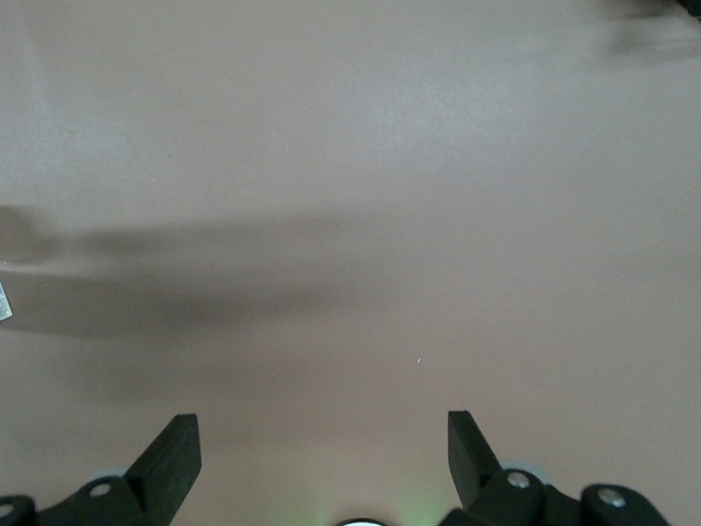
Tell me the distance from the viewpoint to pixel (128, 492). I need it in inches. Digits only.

4

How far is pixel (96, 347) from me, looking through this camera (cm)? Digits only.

62

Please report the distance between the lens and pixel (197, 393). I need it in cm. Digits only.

63

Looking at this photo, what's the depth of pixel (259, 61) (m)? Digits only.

0.51

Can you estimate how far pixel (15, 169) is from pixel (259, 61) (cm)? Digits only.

36

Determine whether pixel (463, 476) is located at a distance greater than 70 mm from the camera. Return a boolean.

True

